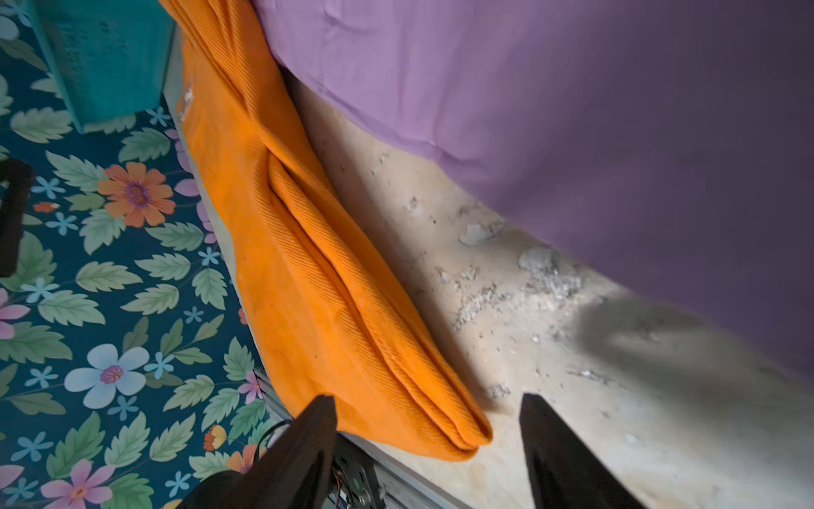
**Question:** Give me the side offset to the lilac cloth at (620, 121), measured from the fingertips. No need to be exact.
**Answer:** 5 cm right or so.

**Question:** How far forward until the jaws are level with the lilac cloth? No need to be exact.
**Answer:** About 2 cm, forward only.

**Question:** Wrist camera view: which way, up or down, to aim the gripper at the lilac cloth?
**Answer:** In the picture, up.

